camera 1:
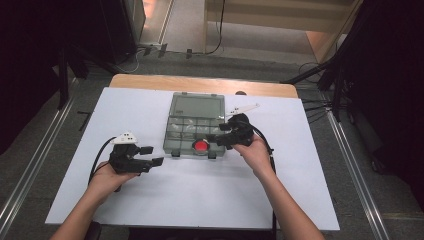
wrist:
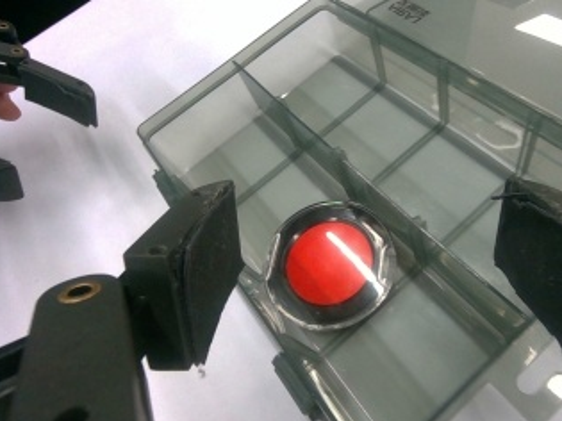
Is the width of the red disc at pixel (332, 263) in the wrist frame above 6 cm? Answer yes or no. no
